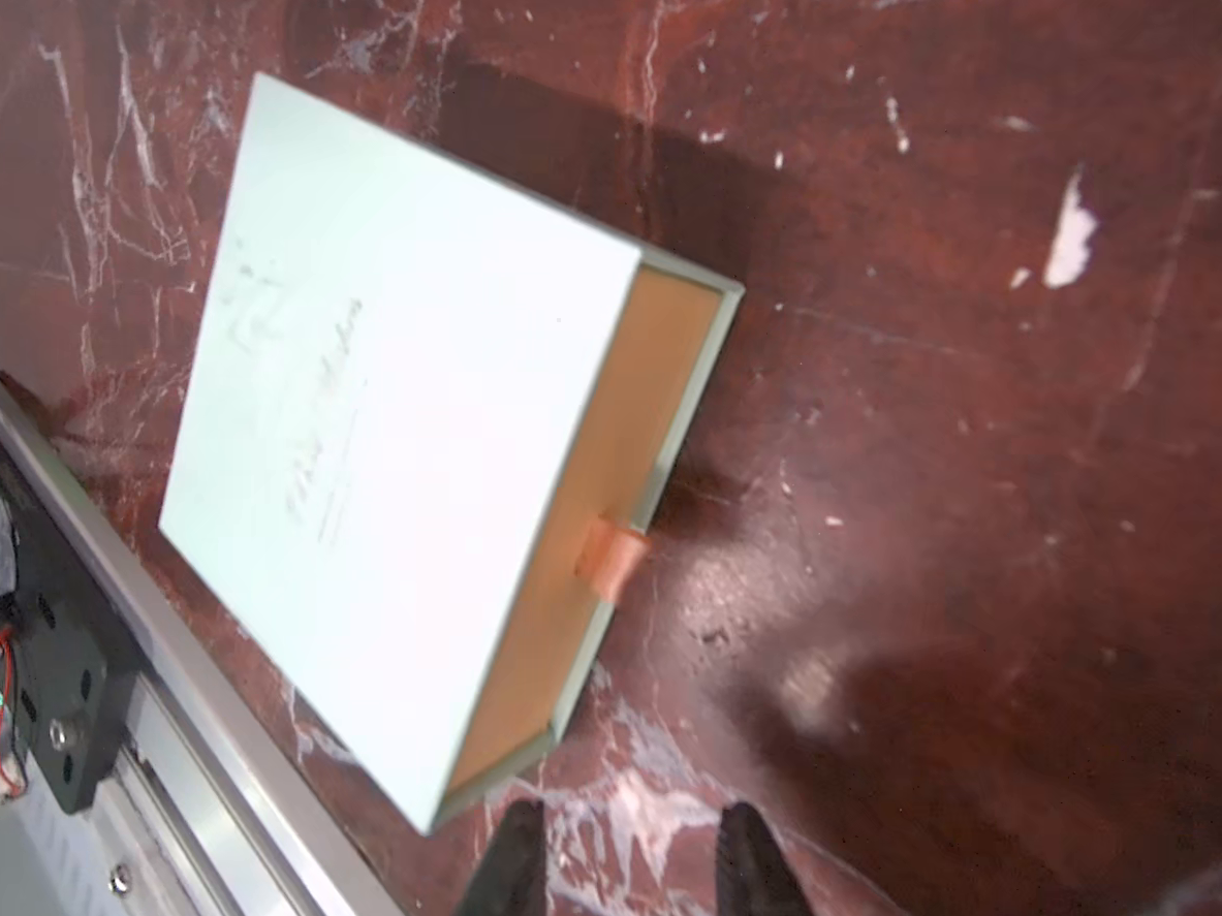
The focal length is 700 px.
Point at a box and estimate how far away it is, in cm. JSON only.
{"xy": [458, 354], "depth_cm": 10.4}
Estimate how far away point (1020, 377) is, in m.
0.097
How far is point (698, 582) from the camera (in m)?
0.123
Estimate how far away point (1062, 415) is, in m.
0.095
